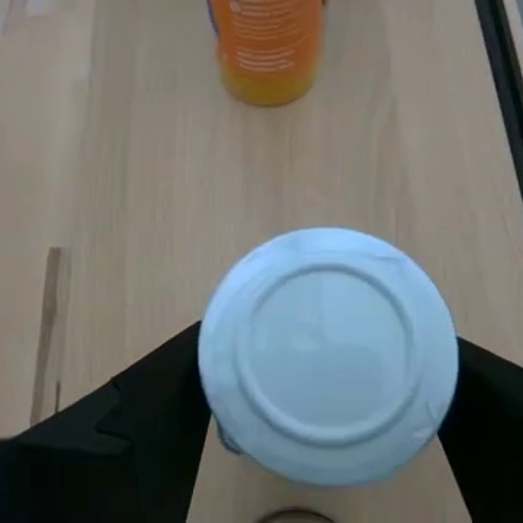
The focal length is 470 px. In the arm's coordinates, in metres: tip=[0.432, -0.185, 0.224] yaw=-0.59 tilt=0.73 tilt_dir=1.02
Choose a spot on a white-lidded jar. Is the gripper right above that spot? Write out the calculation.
White-lidded jar: at (329, 353)
Where the gripper would land: (322, 345)
Gap right in the image ~ -0.001 m
Gap up in the image ~ -0.008 m
Image right, in the arm's axes = (cos(yaw), sin(yaw)) = (cos(-0.59), sin(-0.59)) = (0.831, -0.556)
Image up, in the arm's axes = (-sin(yaw), cos(yaw)) = (0.556, 0.831)
Move = gap right * image right + gap up * image up = -0.001 * (0.831, -0.556) + (-0.008) * (0.556, 0.831) = (-0.005, -0.006) m
Target = tip + move = (0.432, -0.185) + (-0.005, -0.006) = (0.427, -0.191) m
Distance to move = sqrt((-0.005)**2 + (-0.006)**2) = 0.008 m
Lined up (within 0.02 m)? 0.008 < 0.02, so yes
